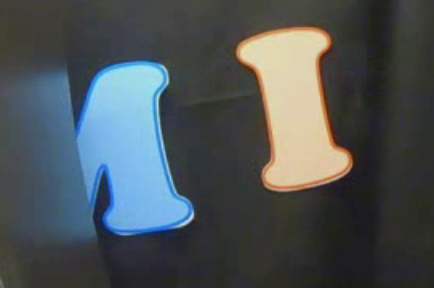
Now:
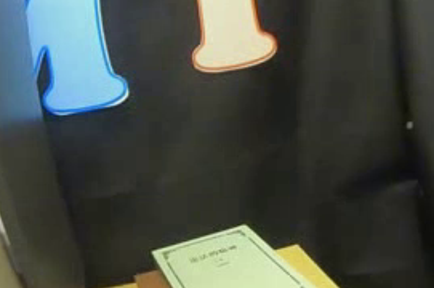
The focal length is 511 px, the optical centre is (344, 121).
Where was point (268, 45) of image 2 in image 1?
[343, 161]
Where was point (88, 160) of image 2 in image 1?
[150, 279]
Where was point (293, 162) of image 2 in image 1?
[372, 274]
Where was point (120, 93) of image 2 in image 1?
[186, 214]
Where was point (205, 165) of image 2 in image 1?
[278, 281]
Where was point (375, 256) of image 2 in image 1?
out of view
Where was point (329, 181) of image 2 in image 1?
out of view
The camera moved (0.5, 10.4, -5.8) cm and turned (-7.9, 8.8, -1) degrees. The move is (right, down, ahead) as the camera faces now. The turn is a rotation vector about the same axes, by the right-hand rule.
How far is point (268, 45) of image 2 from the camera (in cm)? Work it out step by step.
Match in image 1: (343, 161)
Lens distortion: too large to triangulate
Depth ≈ 95.0 cm
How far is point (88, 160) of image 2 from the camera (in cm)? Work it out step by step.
Match in image 1: (150, 279)
Lens distortion: too large to triangulate
Depth ≈ 78.9 cm
